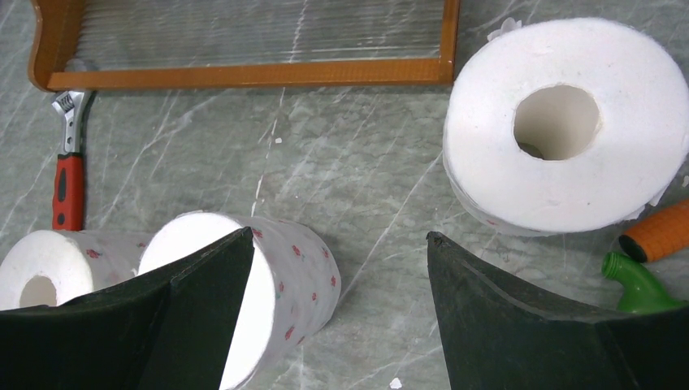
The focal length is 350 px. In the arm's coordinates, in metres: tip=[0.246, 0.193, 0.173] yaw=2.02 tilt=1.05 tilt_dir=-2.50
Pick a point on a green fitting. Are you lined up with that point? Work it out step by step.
Green fitting: at (644, 300)
Spot straight below the gripper: (407, 242)
Error right in the picture ~ 0.159 m
Error up in the picture ~ -0.039 m
Picture right, in the arm's axes = (cos(yaw), sin(yaw)) = (cos(2.02), sin(2.02)) = (-0.434, 0.901)
Picture up, in the arm's axes = (-sin(yaw), cos(yaw)) = (-0.901, -0.434)
Move = error right * picture right + error up * picture up = 0.159 * (-0.434, 0.901) + (-0.039) * (-0.901, -0.434) = (-0.034, 0.160) m
Target = tip + move = (0.246, 0.193) + (-0.034, 0.160) = (0.212, 0.353) m
Distance to move = sqrt((-0.034)**2 + 0.160**2) = 0.164 m
Lined up (within 0.02 m)? 0.164 >= 0.02, so no
